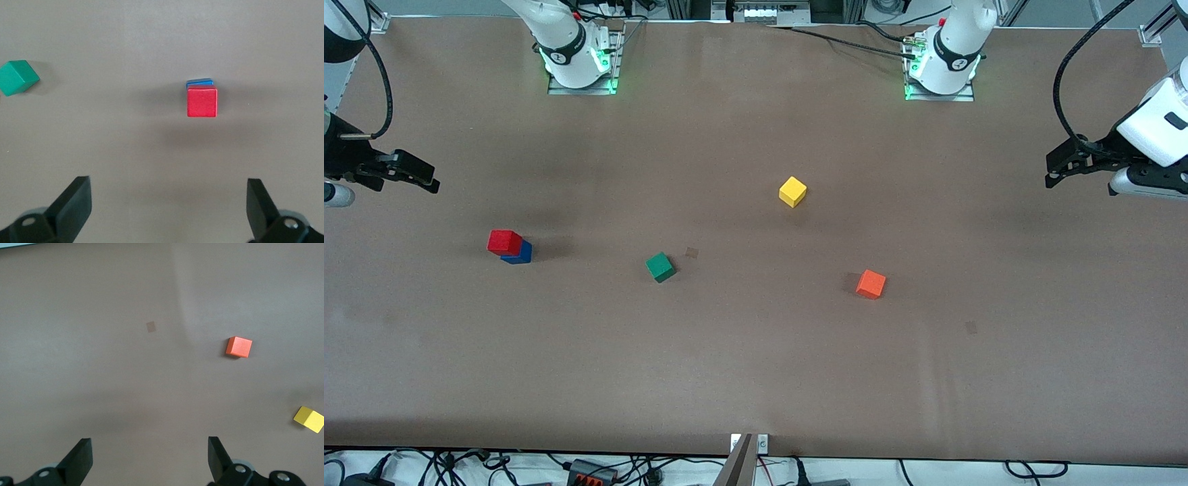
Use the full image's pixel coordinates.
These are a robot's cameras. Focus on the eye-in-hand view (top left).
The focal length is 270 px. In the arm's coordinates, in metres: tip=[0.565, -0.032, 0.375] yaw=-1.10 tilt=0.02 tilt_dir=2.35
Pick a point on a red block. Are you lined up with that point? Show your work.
Red block: at (202, 101)
Spot straight below the gripper: (185, 94)
Offset right in the picture: about 0.031 m
Offset up in the picture: about 0.001 m
Picture right, in the arm's axes = (cos(yaw), sin(yaw)) = (cos(-1.10), sin(-1.10)) = (0.454, -0.891)
Picture up, in the arm's axes = (-sin(yaw), cos(yaw)) = (0.891, 0.454)
Move = offset right * picture right + offset up * picture up = 0.031 * (0.454, -0.891) + 0.001 * (0.891, 0.454) = (0.015, -0.027) m
Goal = tip + move = (0.565, -0.032) + (0.015, -0.027) = (0.580, -0.059) m
Length of the move = sqrt(0.015^2 + (-0.027)^2) = 0.031 m
Lined up (within 0.02 m)? 0.031 >= 0.02, so no
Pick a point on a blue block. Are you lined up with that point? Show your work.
Blue block: at (200, 81)
Spot straight below the gripper: (185, 94)
Offset right in the picture: about 0.029 m
Offset up in the picture: about 0.029 m
Picture right, in the arm's axes = (cos(yaw), sin(yaw)) = (cos(-1.10), sin(-1.10)) = (0.454, -0.891)
Picture up, in the arm's axes = (-sin(yaw), cos(yaw)) = (0.891, 0.454)
Move = offset right * picture right + offset up * picture up = 0.029 * (0.454, -0.891) + 0.029 * (0.891, 0.454) = (0.039, -0.013) m
Goal = tip + move = (0.565, -0.032) + (0.039, -0.013) = (0.604, -0.045) m
Length of the move = sqrt(0.039^2 + (-0.013)^2) = 0.041 m
Lined up (within 0.02 m)? 0.041 >= 0.02, so no
